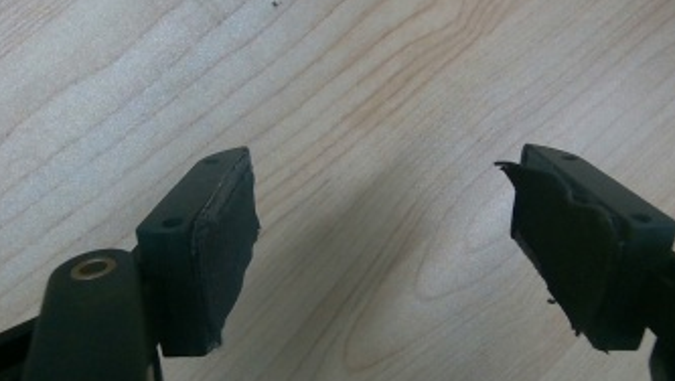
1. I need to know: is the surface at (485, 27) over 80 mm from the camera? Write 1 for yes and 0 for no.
1
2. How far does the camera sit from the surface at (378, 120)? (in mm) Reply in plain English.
It's 135 mm away.
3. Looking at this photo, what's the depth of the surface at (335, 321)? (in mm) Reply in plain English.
Somewhere near 132 mm.
